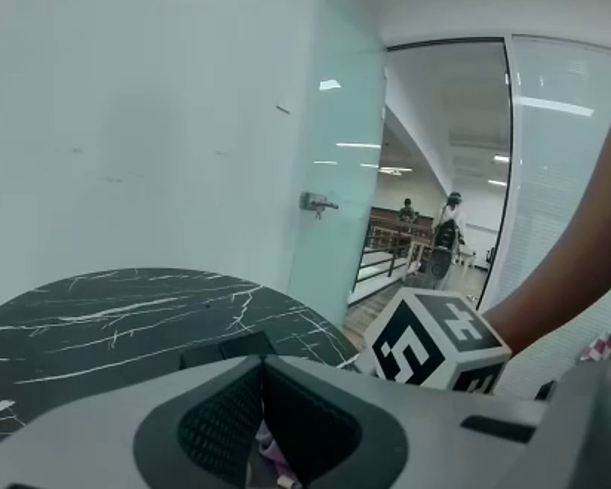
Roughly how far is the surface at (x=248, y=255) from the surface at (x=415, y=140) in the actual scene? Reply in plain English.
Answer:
distance from the surface at (x=248, y=255) to the surface at (x=415, y=140) is roughly 3.14 m
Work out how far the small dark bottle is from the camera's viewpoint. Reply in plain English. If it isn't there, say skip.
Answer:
skip
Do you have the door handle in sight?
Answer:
yes
